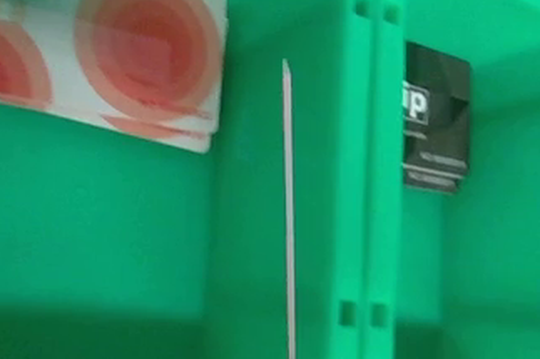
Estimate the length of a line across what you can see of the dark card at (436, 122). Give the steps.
True span: about 6.1 cm
Edge pixels: (436, 52), (436, 191)
Apparent span = 191 - 52 = 139 px
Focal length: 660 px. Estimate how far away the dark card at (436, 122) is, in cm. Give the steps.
Depth = focal length * true span / apparent span = 660 * 6.1 / 139 = 29.0 cm
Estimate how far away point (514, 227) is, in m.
0.28
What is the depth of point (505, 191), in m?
0.28
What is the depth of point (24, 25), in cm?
20.1
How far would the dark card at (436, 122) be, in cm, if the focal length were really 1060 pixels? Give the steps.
Depth = focal length * true span / apparent span = 1060 * 6.1 / 139 = 46.5 cm
